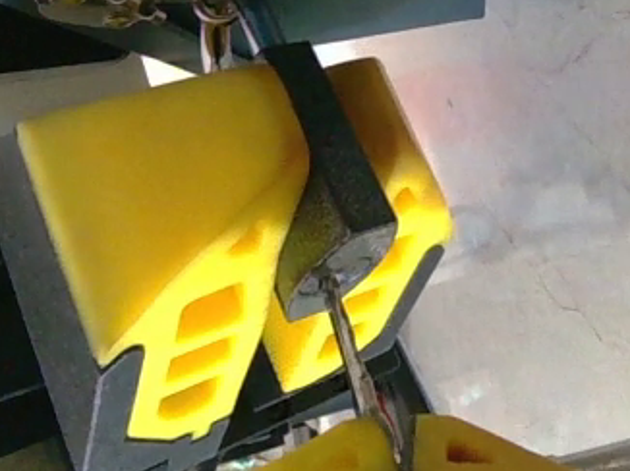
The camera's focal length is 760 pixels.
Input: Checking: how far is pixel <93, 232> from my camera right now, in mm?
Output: 97mm
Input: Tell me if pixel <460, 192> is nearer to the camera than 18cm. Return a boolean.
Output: false
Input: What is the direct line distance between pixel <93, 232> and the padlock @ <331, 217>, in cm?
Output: 3.0cm
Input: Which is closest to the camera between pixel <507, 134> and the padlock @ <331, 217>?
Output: the padlock @ <331, 217>
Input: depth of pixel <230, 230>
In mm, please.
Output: 95mm
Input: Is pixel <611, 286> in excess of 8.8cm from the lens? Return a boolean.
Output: true
